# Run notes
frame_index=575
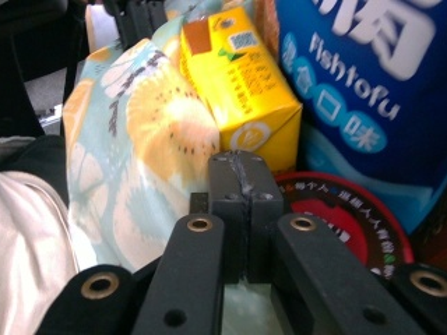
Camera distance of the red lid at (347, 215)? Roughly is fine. I'd estimate 11 cm.
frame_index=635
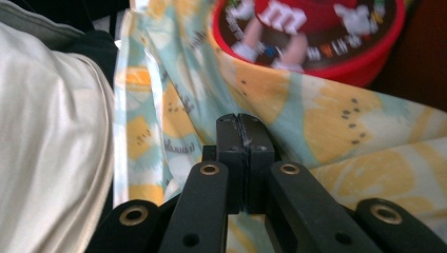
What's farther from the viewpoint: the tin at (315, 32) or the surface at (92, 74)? The surface at (92, 74) is further.
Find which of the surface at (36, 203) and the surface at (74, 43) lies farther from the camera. Probably the surface at (74, 43).
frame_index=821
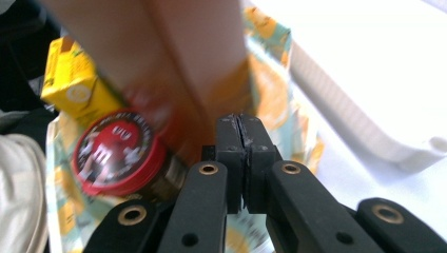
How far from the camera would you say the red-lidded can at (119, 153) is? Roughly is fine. Approximately 16 cm.
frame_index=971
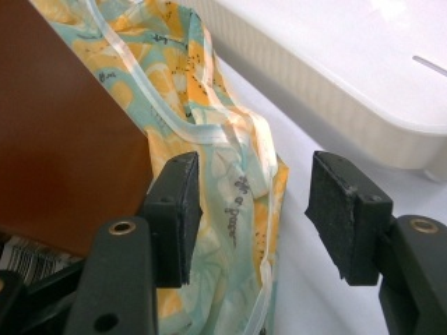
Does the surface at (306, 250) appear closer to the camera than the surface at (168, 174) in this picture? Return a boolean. false
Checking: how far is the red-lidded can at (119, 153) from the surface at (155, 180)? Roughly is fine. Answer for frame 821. Estimated: 3 cm.
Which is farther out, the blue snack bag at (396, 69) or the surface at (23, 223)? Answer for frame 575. The surface at (23, 223), by depth.
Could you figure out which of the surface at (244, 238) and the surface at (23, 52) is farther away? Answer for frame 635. The surface at (23, 52) lies farther out.
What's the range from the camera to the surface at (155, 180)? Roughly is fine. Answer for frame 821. The camera is 17 cm from the surface at (155, 180).
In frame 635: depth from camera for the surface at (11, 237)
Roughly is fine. 14 cm.
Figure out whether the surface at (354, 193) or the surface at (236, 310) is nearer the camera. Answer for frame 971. Should be the surface at (354, 193).
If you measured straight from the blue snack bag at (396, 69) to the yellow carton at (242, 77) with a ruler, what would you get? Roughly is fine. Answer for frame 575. approx 5 cm
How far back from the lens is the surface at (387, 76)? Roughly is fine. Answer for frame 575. It's about 8 cm away.
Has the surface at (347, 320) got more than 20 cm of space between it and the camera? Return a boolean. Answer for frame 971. false
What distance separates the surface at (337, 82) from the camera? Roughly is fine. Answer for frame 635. The camera is 7 cm from the surface at (337, 82).
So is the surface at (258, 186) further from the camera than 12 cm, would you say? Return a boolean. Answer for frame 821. false
